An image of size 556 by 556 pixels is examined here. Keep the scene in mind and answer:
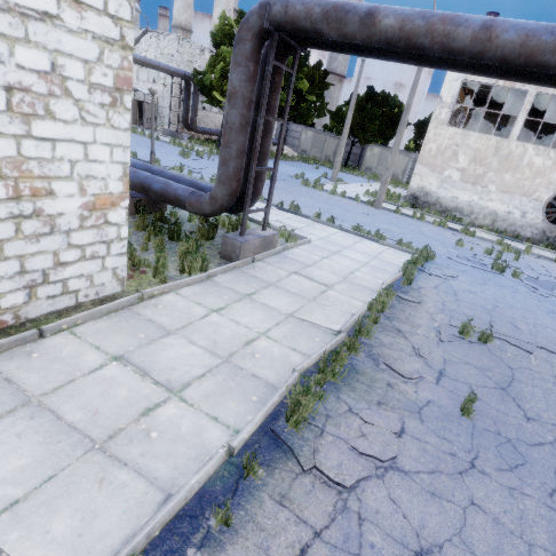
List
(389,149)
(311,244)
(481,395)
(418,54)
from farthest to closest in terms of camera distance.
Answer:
1. (389,149)
2. (311,244)
3. (418,54)
4. (481,395)

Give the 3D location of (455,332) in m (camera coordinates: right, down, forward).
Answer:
(3.88, 1.19, 7.66)

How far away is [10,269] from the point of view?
4919 millimetres

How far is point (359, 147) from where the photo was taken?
48133 millimetres

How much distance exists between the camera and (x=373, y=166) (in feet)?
145

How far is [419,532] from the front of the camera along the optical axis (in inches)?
131

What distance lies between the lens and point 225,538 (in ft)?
9.92

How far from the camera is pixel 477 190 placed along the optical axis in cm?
2263

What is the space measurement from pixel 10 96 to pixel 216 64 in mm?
28968

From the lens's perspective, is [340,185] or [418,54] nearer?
[418,54]

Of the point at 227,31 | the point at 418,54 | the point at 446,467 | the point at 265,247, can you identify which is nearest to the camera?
the point at 446,467

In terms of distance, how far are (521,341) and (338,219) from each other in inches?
384

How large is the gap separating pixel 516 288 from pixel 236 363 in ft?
36.2

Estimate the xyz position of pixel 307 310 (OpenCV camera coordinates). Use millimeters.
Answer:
(603, 665, 7256)

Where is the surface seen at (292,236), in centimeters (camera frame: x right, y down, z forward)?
(47, -123, 1106)

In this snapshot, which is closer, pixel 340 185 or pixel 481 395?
pixel 481 395

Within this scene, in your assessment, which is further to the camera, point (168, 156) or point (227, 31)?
point (227, 31)

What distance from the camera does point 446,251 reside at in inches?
595

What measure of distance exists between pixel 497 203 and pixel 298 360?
72.6 ft

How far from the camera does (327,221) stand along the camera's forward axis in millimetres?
15110

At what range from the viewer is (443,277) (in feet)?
36.5

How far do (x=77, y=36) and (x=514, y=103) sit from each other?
41.5m

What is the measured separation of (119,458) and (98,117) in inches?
170
